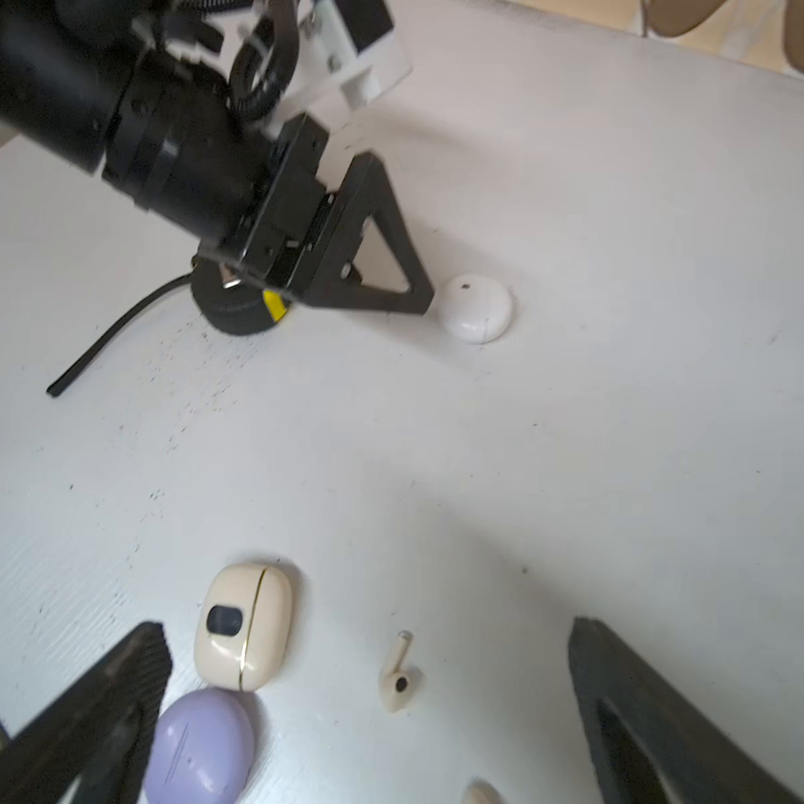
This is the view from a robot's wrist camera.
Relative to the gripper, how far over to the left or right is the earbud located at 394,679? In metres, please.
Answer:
right by 0.014 metres
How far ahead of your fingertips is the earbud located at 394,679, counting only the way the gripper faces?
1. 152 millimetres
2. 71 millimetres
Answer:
2
